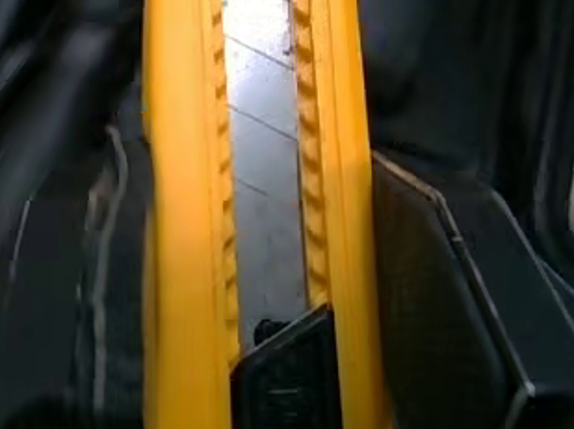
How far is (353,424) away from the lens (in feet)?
0.275

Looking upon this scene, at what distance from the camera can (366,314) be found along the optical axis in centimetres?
8.7

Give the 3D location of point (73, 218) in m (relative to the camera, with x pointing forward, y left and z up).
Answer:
(0.069, 0.021, 0.000)

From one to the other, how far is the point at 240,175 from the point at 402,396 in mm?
36

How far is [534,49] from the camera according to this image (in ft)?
0.692

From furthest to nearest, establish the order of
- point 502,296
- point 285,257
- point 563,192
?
1. point 563,192
2. point 285,257
3. point 502,296

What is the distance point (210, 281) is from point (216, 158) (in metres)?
0.016

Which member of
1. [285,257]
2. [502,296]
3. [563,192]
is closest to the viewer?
[502,296]

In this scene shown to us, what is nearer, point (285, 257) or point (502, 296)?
point (502, 296)

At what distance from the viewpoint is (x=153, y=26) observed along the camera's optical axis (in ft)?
0.321

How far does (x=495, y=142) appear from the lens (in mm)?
201

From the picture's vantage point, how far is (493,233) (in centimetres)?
7.1

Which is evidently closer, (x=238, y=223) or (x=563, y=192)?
(x=238, y=223)

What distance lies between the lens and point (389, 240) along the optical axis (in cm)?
8.4

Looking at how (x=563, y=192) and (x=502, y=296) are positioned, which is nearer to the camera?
(x=502, y=296)

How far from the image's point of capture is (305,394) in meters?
0.084

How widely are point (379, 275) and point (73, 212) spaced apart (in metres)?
0.036

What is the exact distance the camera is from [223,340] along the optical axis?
0.084 m

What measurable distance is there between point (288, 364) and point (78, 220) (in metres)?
0.031

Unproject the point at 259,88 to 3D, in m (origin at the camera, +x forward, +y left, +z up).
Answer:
(0.100, 0.004, 0.017)

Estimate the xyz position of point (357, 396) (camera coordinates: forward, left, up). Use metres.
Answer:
(0.085, -0.008, -0.021)
